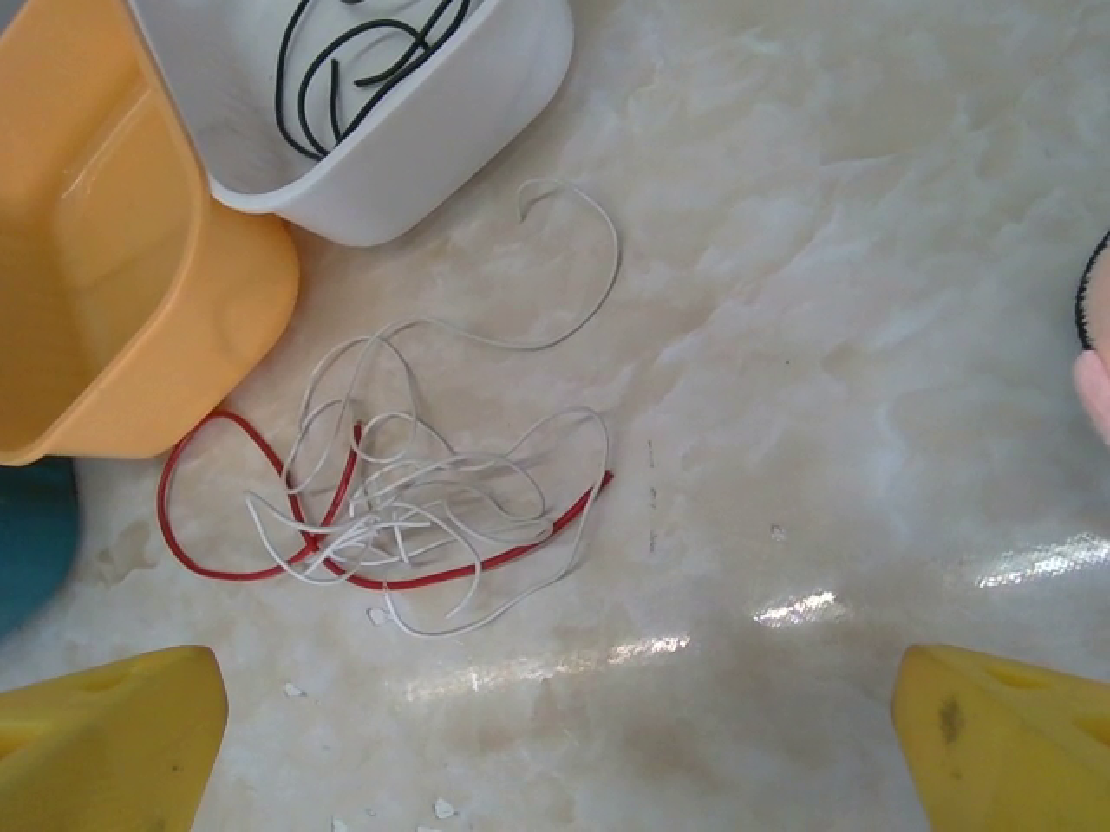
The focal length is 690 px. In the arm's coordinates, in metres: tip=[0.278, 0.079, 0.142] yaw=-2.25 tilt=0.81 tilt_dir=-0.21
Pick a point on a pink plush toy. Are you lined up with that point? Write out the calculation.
Pink plush toy: at (1093, 302)
Spot straight below the gripper: (744, 633)
Offset right in the picture ≈ 0.086 m
Offset up in the picture ≈ 0.068 m
Picture right, in the arm's axes = (cos(yaw), sin(yaw)) = (cos(-2.25), sin(-2.25)) = (-0.628, -0.778)
Picture up, in the arm's axes = (-sin(yaw), cos(yaw)) = (0.778, -0.628)
Move = offset right · picture right + offset up · picture up = 0.086 · (-0.628, -0.778) + 0.068 · (0.778, -0.628) = (-0.001, -0.110) m
Target = tip + move = (0.278, 0.079) + (-0.001, -0.110) = (0.277, -0.031) m
Distance to move = √((-0.001)² + (-0.110)²) = 0.110 m
Lined up (within 0.02 m)? 0.110 ≥ 0.02, so no
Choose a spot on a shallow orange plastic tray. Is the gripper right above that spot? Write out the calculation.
Shallow orange plastic tray: at (144, 293)
Spot straight below the gripper: (744, 633)
Offset right in the picture ≈ -0.300 m
Offset up in the picture ≈ 0.171 m
Picture right, in the arm's axes = (cos(yaw), sin(yaw)) = (cos(-2.25), sin(-2.25)) = (-0.628, -0.778)
Picture up, in the arm's axes = (-sin(yaw), cos(yaw)) = (0.778, -0.628)
Move = offset right · picture right + offset up · picture up = -0.300 · (-0.628, -0.778) + 0.171 · (0.778, -0.628) = (0.321, 0.126) m
Target = tip + move = (0.278, 0.079) + (0.321, 0.126) = (0.599, 0.205) m
Distance to move = √(0.321² + 0.126²) = 0.345 m
Lined up (within 0.02 m)? 0.345 ≥ 0.02, so no
